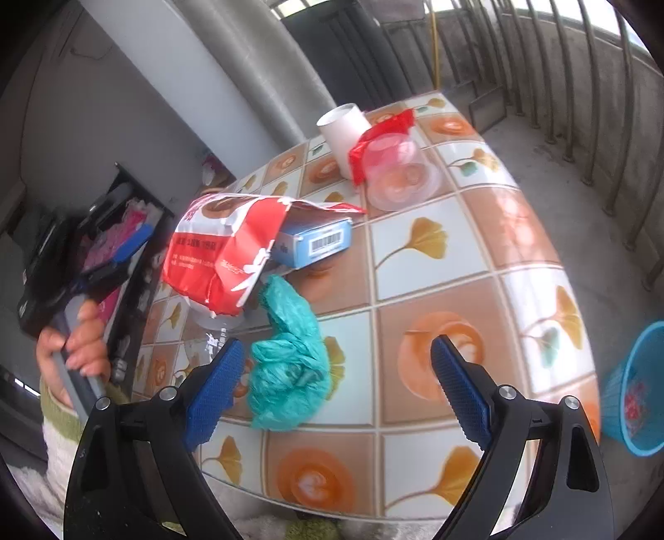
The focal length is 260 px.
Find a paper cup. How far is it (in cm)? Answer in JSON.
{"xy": [342, 126], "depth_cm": 24.5}
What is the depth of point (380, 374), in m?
0.16
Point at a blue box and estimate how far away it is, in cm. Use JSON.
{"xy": [301, 244], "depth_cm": 20.8}
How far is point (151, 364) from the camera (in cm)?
30.6
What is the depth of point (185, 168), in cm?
144.4
